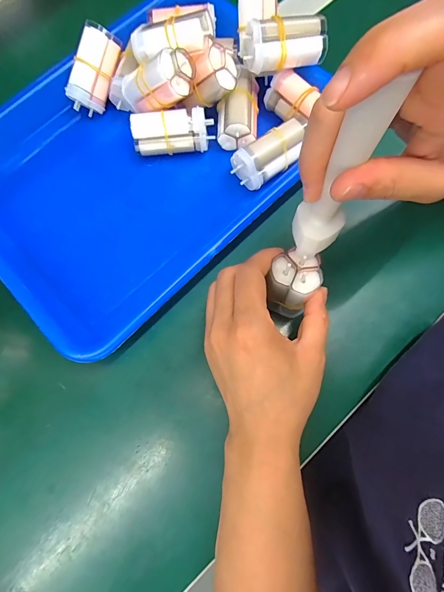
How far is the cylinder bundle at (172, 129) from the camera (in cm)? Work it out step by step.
Edge pixels: (130, 130), (214, 123)
True size ≈ 7.6 cm
Size in the image = √((214 - 130)² + (130 - 123)²) = 84 px
Focal length ≈ 330 px
Depth = focal length · true size / size in the image = 330 · 7.6 / 84 = 29.9 cm
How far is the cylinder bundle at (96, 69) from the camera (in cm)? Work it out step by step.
Edge pixels: (102, 26), (77, 111)
True size ≈ 8.2 cm
Size in the image = √((102 - 77)² + (111 - 26)²) = 89 px
Depth = focal length · true size / size in the image = 330 · 8.2 / 89 = 30.4 cm
